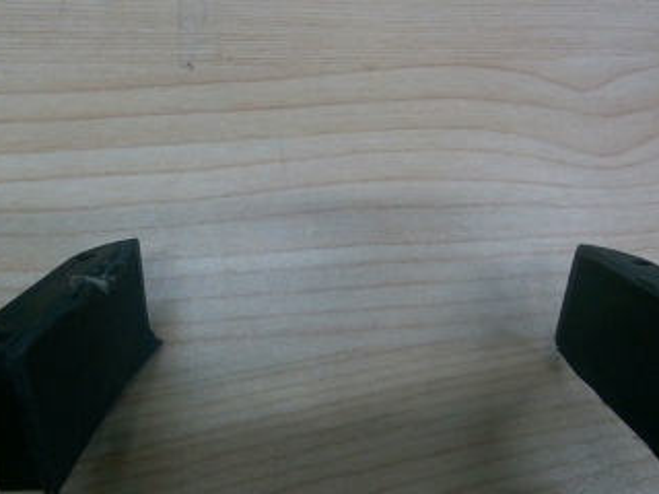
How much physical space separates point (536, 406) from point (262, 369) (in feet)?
0.195

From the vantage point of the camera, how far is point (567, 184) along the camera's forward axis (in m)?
0.125

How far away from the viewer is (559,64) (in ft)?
0.478

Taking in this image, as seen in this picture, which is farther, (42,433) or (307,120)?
(307,120)

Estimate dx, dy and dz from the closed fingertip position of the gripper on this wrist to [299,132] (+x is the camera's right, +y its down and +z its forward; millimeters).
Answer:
(-13, -40, 11)

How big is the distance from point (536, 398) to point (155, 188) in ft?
0.338

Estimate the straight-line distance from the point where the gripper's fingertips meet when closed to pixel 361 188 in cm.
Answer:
2.4

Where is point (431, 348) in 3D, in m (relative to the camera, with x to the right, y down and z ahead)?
(0.023, 0.023, 0.101)

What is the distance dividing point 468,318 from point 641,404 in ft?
0.138

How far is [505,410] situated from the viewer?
9.6 cm

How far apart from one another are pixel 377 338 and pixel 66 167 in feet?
0.298

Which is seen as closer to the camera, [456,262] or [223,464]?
[223,464]

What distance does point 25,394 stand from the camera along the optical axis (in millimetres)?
59

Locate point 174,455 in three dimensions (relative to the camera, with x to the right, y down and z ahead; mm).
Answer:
(-31, 42, 87)

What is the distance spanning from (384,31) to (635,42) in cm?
8.5

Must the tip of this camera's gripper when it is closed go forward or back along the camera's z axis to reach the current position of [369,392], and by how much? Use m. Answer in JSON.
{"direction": "back", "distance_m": 0.018}

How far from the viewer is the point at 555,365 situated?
0.334 feet

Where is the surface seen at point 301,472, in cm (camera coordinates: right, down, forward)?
(-0.6, 4.5, 8.8)

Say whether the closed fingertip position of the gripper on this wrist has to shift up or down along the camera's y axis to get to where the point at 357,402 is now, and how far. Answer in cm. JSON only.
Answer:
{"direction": "down", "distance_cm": 2.5}

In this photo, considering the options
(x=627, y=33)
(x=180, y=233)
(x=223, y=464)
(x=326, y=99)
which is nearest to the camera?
(x=223, y=464)

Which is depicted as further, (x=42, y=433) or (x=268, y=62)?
(x=268, y=62)

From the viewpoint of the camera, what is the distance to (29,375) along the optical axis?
0.194 ft

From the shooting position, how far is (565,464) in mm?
93

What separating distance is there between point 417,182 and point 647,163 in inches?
2.68

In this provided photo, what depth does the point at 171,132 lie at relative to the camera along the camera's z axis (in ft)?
0.399

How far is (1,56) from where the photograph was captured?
0.129 m

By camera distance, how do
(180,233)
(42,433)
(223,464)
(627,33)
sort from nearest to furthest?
(42,433) → (223,464) → (180,233) → (627,33)
